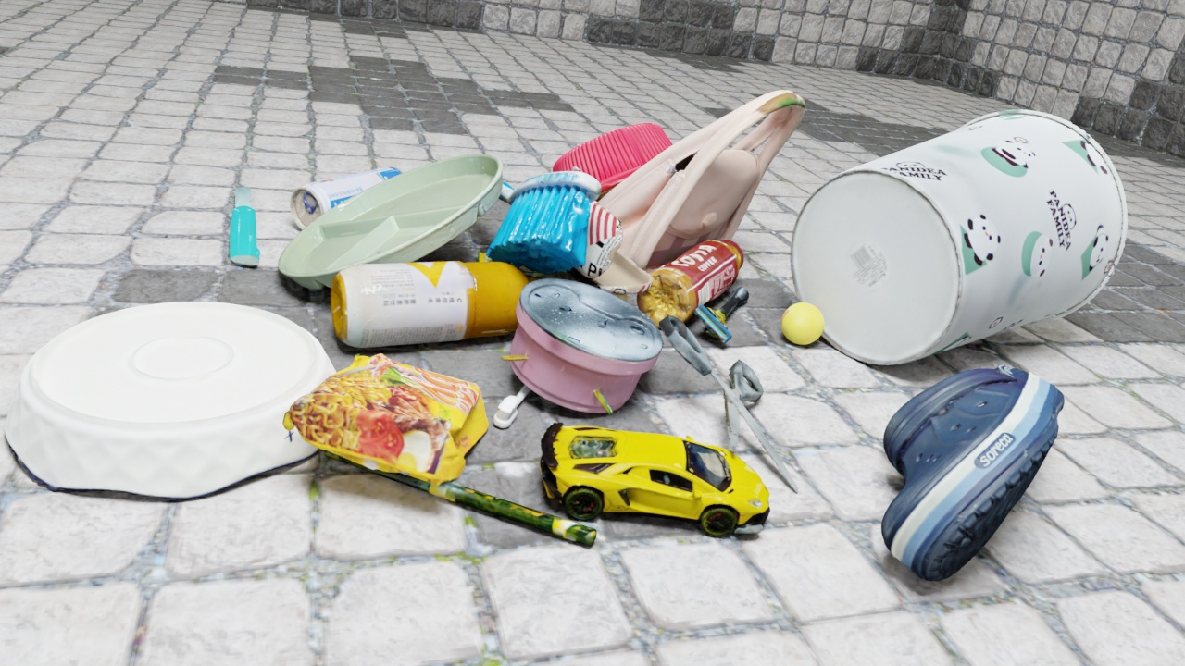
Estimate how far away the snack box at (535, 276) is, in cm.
82.3
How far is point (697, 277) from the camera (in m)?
0.83
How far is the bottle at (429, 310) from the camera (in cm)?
71.7
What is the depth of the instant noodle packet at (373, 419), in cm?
55.7
